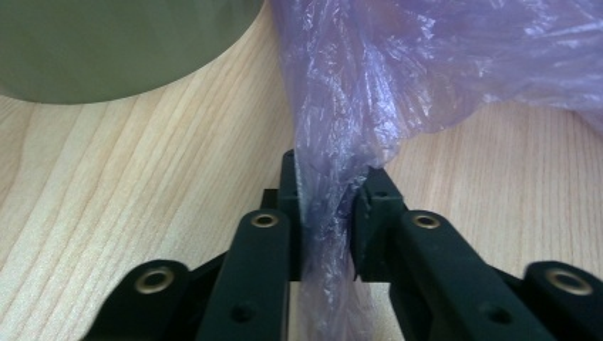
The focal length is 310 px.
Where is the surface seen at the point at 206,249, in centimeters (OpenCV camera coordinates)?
(-3.2, 2.7, 10.5)

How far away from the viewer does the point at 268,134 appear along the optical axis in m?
0.125

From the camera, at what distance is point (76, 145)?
0.121 m

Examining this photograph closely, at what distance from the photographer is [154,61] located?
121 millimetres

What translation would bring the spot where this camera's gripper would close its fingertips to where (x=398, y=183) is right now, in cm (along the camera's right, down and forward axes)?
(2.7, -0.2, 0.2)

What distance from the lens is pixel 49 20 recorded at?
0.093 m

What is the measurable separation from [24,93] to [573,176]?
219mm

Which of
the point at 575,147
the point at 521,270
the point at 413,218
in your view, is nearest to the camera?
the point at 413,218

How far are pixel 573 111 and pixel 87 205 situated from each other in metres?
0.188

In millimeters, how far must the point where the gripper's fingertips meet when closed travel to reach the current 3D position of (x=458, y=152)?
56

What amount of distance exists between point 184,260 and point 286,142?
0.057 m

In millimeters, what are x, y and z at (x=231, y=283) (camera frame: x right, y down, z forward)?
(-13, 20, 55)

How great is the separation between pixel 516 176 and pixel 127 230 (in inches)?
5.74

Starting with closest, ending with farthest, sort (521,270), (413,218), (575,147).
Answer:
(413,218) < (521,270) < (575,147)

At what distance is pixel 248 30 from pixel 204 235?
0.100 m

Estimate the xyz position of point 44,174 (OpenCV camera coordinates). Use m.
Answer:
(-0.097, 0.001, 0.115)

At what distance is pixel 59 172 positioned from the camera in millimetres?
116

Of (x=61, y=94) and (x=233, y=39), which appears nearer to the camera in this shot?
(x=61, y=94)

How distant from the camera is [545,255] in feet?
0.347

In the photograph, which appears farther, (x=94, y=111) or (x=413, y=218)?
(x=94, y=111)

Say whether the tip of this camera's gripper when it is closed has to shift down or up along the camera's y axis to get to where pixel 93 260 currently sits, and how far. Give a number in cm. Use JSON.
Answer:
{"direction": "down", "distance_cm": 2.3}

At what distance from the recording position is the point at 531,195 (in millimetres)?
115

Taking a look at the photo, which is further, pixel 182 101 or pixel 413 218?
pixel 182 101

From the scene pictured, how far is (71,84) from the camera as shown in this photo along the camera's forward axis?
11.8 cm

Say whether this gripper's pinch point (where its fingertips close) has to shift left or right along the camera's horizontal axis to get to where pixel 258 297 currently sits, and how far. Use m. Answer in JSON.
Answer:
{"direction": "left", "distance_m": 0.017}

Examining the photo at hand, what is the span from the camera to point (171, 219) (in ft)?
0.358

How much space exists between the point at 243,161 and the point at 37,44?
7.6cm
